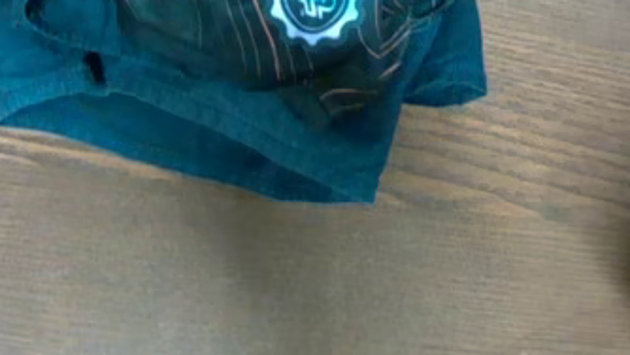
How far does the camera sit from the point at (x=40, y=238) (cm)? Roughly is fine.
35 centimetres

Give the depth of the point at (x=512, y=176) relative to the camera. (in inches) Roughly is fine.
15 inches

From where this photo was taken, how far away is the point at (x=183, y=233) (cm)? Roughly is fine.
36 centimetres

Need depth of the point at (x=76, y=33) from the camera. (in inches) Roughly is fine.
13 inches

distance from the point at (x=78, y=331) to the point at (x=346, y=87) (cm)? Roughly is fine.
19 centimetres

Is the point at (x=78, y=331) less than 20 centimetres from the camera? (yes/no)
No

